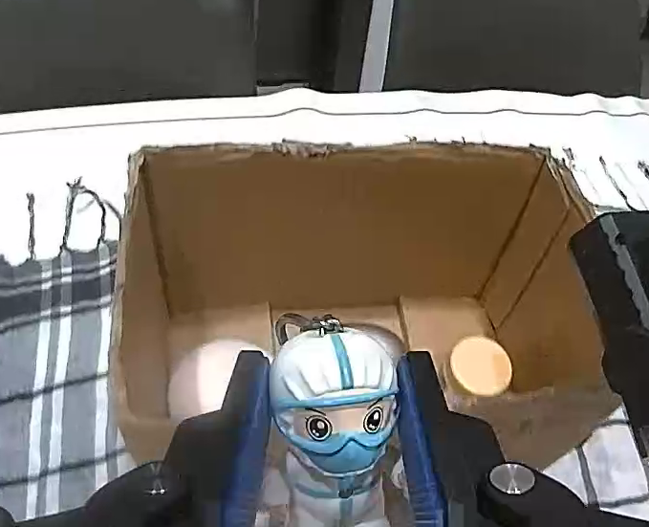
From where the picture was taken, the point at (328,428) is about 10.6 cm away.
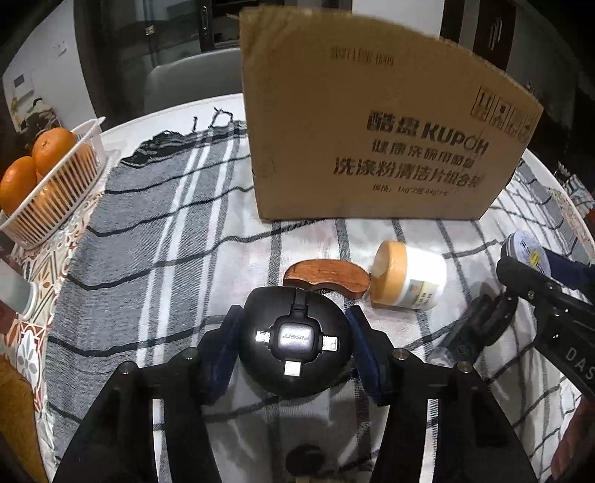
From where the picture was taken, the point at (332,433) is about 9.7 cm away.
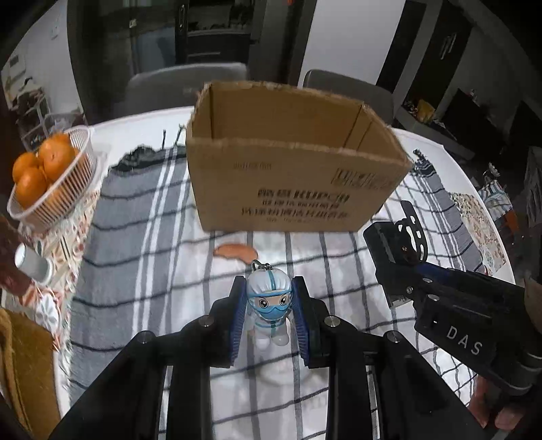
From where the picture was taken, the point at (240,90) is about 23.1 cm away.
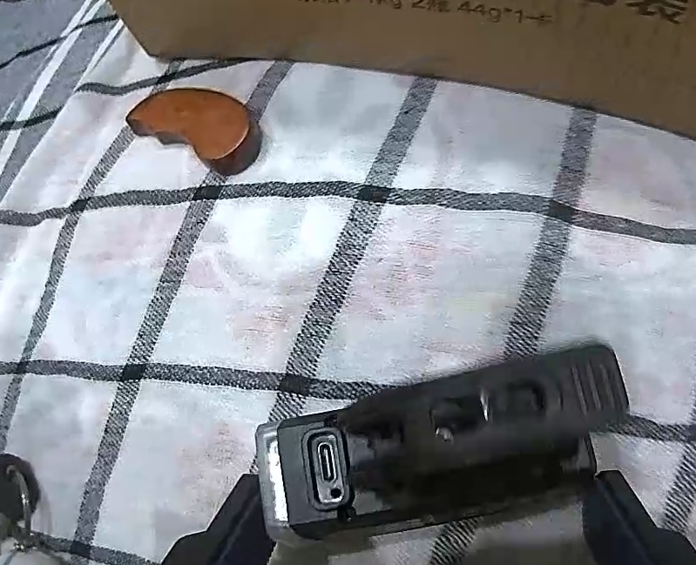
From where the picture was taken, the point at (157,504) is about 13.4 cm away.
